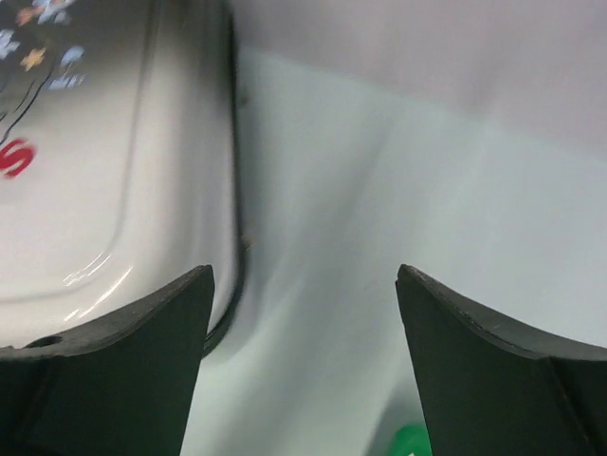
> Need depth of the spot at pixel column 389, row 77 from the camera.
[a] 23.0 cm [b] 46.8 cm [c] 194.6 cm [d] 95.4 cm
b
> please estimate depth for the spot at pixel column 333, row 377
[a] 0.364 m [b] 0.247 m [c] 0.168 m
a
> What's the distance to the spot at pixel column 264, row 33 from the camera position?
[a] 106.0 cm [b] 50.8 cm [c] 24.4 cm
b
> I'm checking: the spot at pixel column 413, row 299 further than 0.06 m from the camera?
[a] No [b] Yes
b
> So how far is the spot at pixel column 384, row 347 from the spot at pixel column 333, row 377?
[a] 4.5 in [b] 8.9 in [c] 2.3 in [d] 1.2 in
c
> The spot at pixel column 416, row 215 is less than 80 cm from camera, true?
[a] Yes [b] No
a
